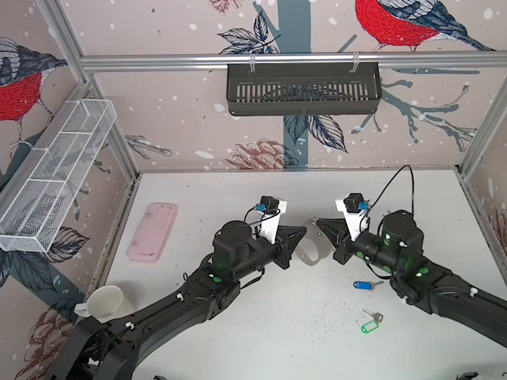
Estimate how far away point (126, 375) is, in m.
0.44
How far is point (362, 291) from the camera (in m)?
0.94
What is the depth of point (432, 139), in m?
1.20
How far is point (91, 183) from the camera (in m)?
1.03
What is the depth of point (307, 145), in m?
1.24
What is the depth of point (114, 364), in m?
0.42
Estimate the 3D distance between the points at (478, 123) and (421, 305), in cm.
78.9
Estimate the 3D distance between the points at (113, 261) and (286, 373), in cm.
59.4
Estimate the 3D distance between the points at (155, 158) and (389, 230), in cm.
93.8
